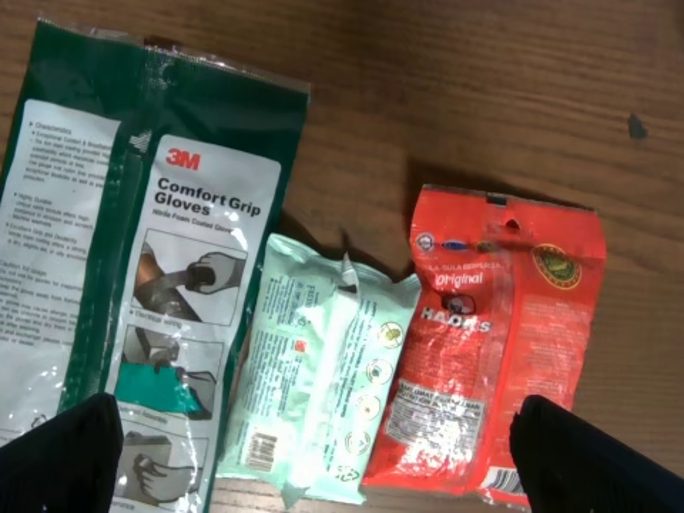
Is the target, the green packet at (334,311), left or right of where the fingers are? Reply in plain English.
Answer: Measured against the claw, the green packet at (334,311) lies right.
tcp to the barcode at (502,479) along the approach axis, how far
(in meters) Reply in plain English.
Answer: Along the tool axis, the barcode at (502,479) sits beyond the tool tip by 0.090 meters.
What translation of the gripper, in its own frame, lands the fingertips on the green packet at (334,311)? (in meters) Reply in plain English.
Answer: Measured from the fingertips in the gripper frame, the green packet at (334,311) lies 0.010 meters to the right, 0.050 meters down and 0.120 meters forward.
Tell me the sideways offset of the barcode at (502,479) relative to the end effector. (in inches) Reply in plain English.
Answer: In the left-right direction, the barcode at (502,479) is displaced from the claw by 3.8 inches to the right.
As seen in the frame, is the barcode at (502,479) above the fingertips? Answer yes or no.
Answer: No.
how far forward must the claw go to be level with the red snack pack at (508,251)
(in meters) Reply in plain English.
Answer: In the pointing direction, the distance still to close between the jaws and the red snack pack at (508,251) is 0.139 meters.
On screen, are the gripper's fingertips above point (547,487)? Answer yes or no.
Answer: Yes.
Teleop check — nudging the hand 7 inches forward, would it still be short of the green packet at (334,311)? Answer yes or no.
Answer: No.
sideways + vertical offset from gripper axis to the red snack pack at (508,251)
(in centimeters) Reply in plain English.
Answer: The in-plane displacement from the gripper axis to the red snack pack at (508,251) amounts to 9.8 centimeters to the right and 2.7 centimeters down.
